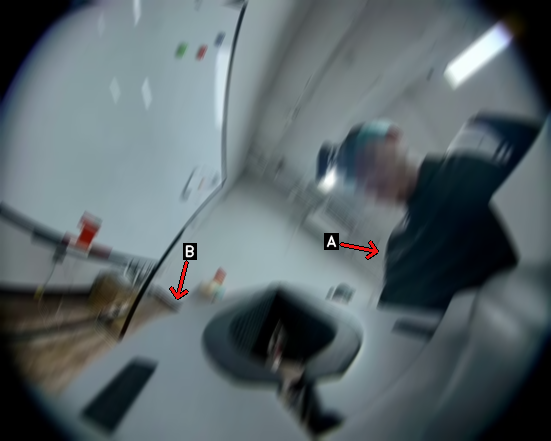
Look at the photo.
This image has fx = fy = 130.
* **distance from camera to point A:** 2.9 m.
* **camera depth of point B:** 1.7 m.
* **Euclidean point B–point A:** 4.6 m.
